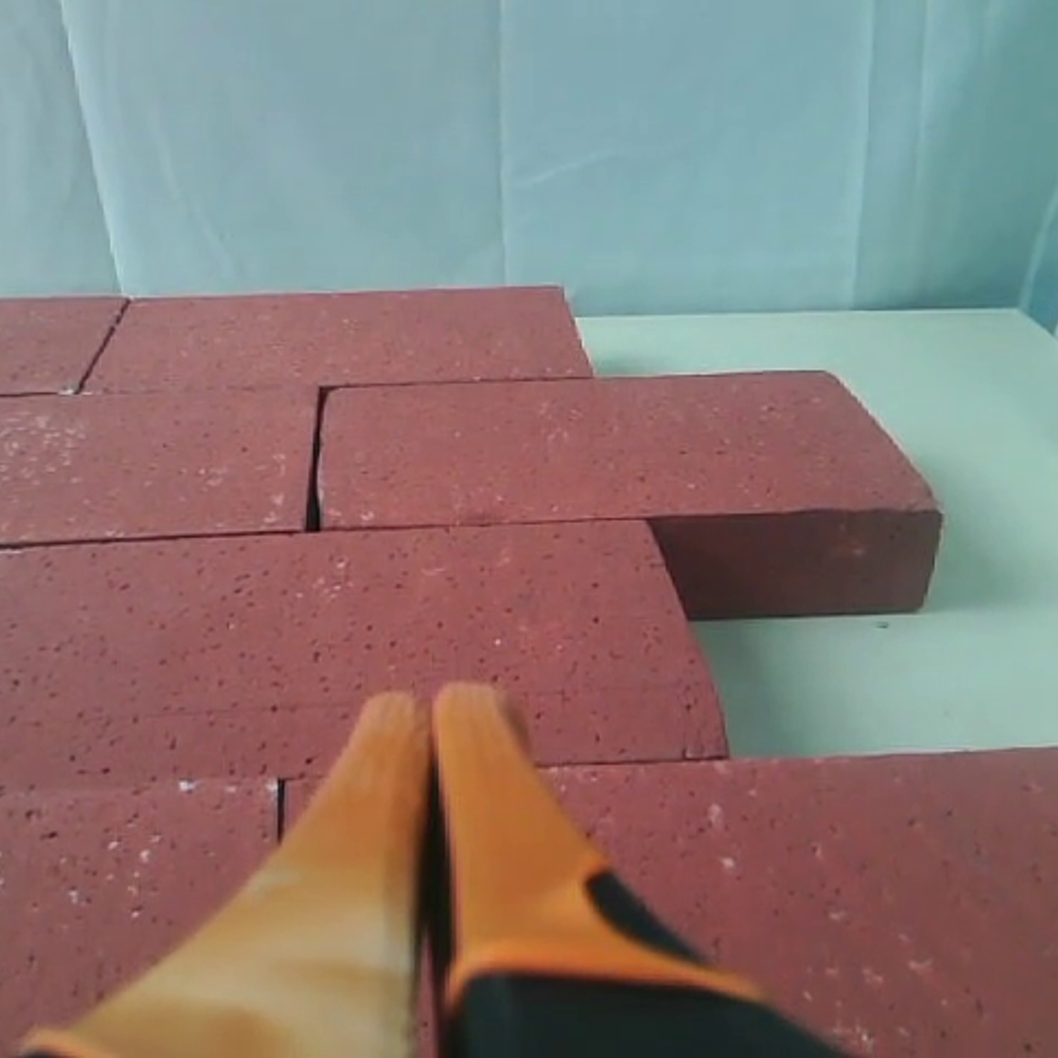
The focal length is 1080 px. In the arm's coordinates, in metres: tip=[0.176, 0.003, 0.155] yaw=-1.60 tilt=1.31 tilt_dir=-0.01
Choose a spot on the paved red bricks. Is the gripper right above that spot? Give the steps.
Paved red bricks: at (311, 631)
Where the gripper would land: below the image
Error right in the image: about -0.045 m
Error up in the image: about 0.177 m
Image right, in the arm's axes = (cos(yaw), sin(yaw)) = (cos(-1.60), sin(-1.60)) = (-0.029, -1.000)
Image up, in the arm's axes = (-sin(yaw), cos(yaw)) = (1.000, -0.029)
Move = error right * image right + error up * image up = -0.045 * (-0.029, -1.000) + 0.177 * (1.000, -0.029) = (0.178, 0.040) m
Goal = tip + move = (0.176, 0.003) + (0.178, 0.040) = (0.354, 0.043) m
Distance to move = sqrt(0.178^2 + 0.040^2) = 0.182 m
Lined up (within 0.02 m)? 0.182 >= 0.02, so no
